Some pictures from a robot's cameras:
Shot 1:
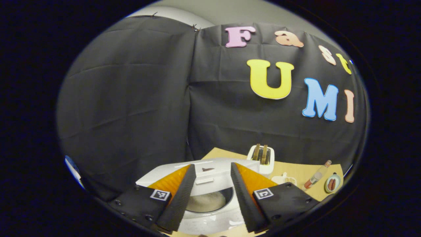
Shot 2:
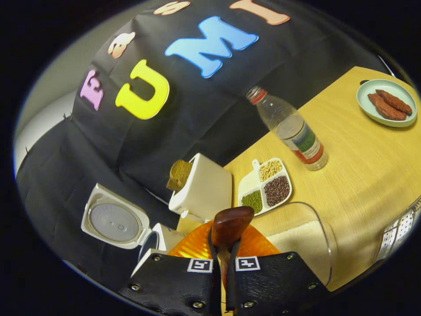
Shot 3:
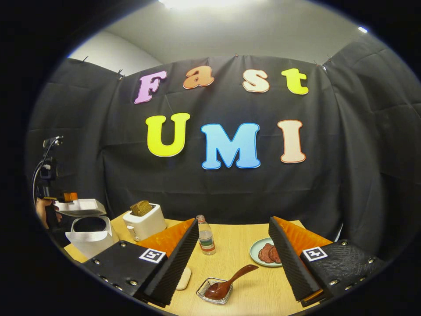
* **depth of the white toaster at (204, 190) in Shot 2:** 383 millimetres
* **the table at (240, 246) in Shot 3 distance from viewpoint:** 486 millimetres
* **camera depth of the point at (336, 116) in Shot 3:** 613 millimetres
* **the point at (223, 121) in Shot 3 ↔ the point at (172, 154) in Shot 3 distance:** 387 millimetres
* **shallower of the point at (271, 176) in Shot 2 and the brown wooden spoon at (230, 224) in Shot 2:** the brown wooden spoon at (230, 224) in Shot 2
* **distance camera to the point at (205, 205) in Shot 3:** 823 millimetres
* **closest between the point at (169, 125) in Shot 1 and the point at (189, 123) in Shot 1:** the point at (169, 125) in Shot 1
